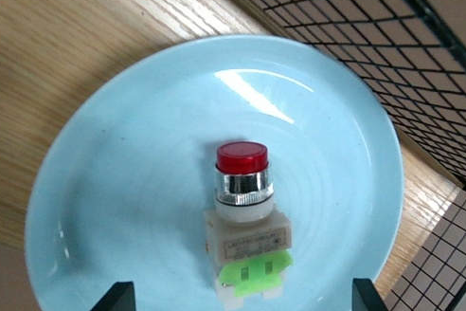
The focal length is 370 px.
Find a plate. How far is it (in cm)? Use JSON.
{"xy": [134, 164], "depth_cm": 16.8}
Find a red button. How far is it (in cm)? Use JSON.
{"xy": [242, 225], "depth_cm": 16.8}
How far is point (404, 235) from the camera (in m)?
0.25
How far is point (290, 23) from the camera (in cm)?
16.9
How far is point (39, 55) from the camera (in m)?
0.14
